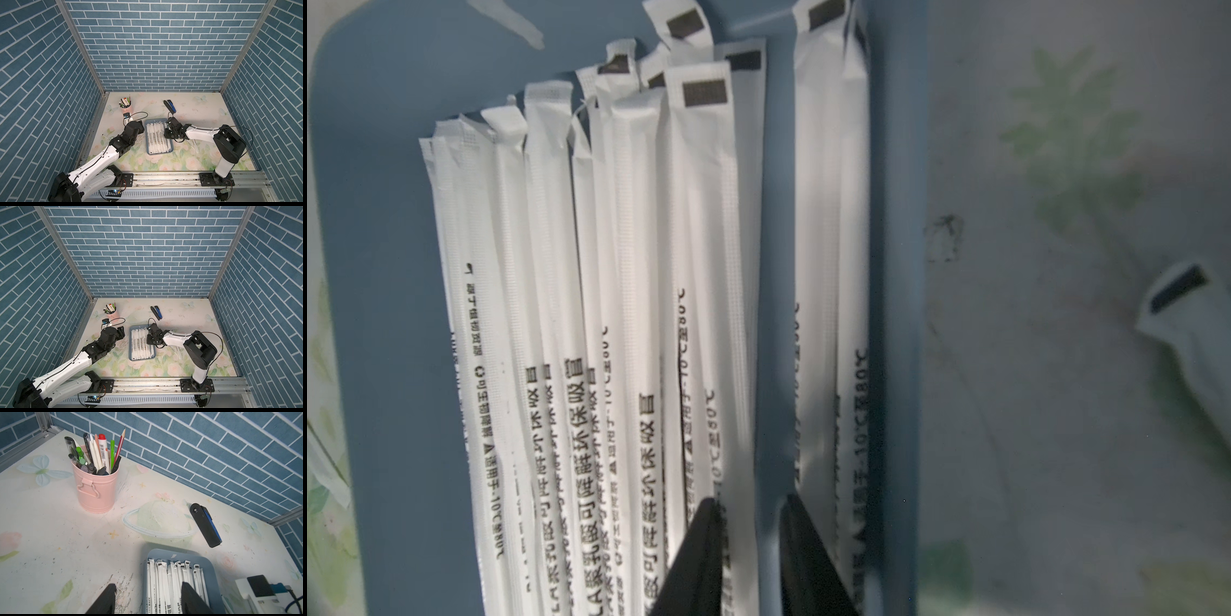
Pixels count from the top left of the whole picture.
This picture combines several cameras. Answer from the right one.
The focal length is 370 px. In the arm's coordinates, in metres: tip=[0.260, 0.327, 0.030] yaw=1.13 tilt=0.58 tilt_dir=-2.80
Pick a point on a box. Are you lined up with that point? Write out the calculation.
Box: pixel (384, 302)
Spot straight below the gripper: (750, 498)
Offset right in the picture: about -0.136 m
Offset up in the picture: about 0.047 m
Picture right, in the arm's axes = (cos(yaw), sin(yaw)) = (cos(1.13), sin(1.13)) = (0.427, 0.904)
Picture up, in the arm's axes = (-sin(yaw), cos(yaw)) = (-0.904, 0.427)
Move = offset right * picture right + offset up * picture up = -0.136 * (0.427, 0.904) + 0.047 * (-0.904, 0.427) = (-0.101, -0.103) m
Goal = tip + move = (0.260, 0.327) + (-0.101, -0.103) = (0.159, 0.224) m
Length of the move = sqrt((-0.101)^2 + (-0.103)^2) = 0.144 m
Lined up (within 0.02 m)? 0.144 >= 0.02, so no
